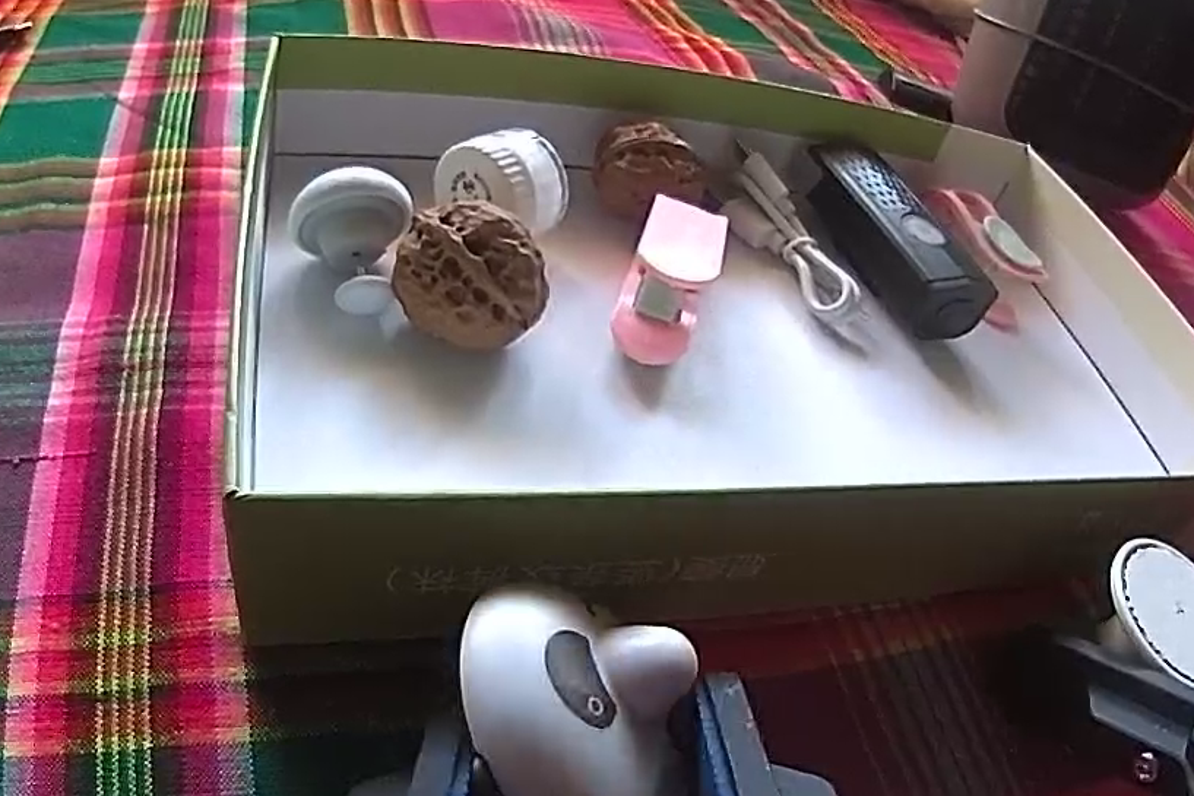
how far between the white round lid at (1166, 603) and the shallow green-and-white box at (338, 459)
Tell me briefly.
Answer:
About 15.2 centimeters.
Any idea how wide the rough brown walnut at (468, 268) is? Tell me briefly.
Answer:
Somewhere near 3.0 centimeters.
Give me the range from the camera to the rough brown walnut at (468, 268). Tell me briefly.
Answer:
Close to 16.5 centimeters.
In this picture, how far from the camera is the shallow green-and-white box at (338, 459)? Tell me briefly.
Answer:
15.5 centimeters, roughly.
